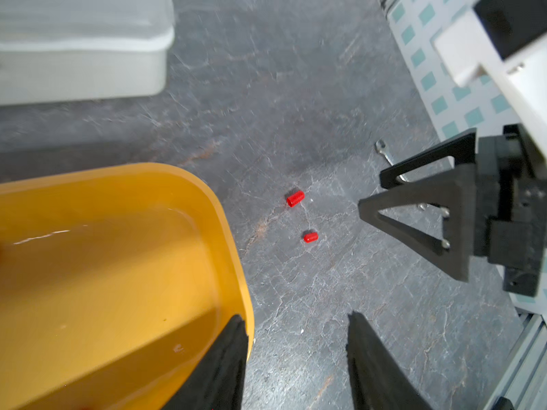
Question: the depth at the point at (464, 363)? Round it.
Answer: 32 centimetres.

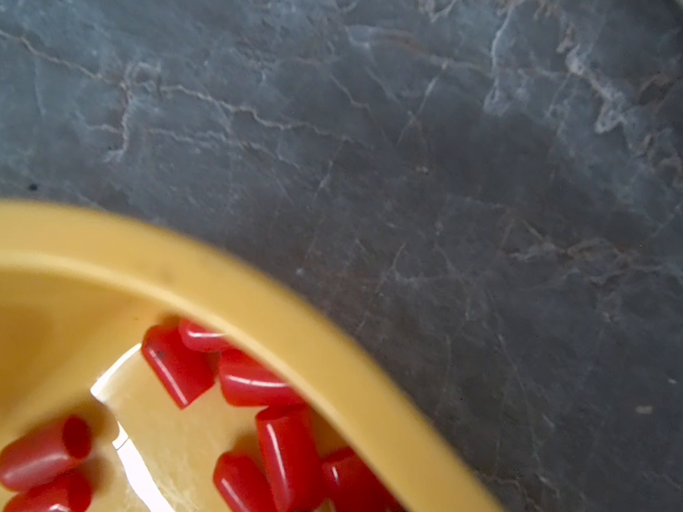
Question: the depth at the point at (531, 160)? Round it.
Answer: 10 centimetres.

